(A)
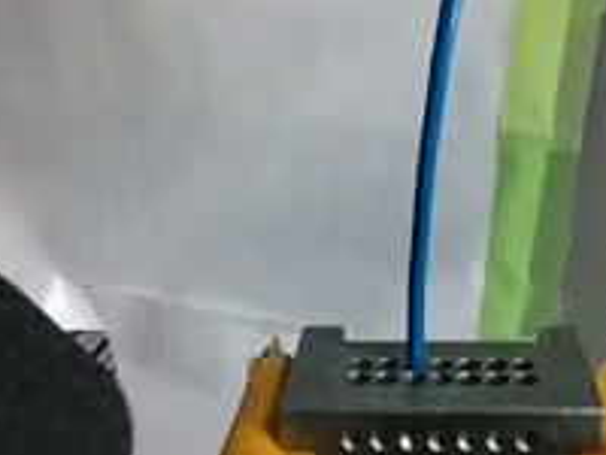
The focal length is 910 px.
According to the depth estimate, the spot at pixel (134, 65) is five hundred eight millimetres from the camera.
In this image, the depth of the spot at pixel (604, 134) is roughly four hundred twenty-two millimetres.
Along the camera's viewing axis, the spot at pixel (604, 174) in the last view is four hundred thirty-two millimetres out.
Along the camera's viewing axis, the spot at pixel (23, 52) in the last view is five hundred twenty-nine millimetres out.
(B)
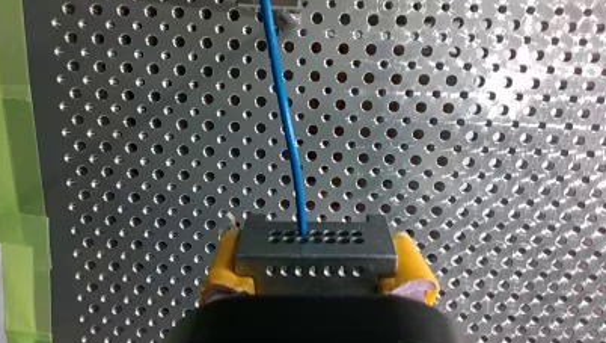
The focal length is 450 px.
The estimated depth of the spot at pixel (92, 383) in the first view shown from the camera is six hundred sixty millimetres.
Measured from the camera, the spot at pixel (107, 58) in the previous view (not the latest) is five hundred thirteen millimetres away.
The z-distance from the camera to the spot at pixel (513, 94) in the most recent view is three hundred thirty-four millimetres.
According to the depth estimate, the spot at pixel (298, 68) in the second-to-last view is four hundred seventy millimetres from the camera.
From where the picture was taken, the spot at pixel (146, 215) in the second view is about three hundred sixty-eight millimetres away.
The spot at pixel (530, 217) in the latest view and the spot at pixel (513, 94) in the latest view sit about ninety-seven millimetres from each other.
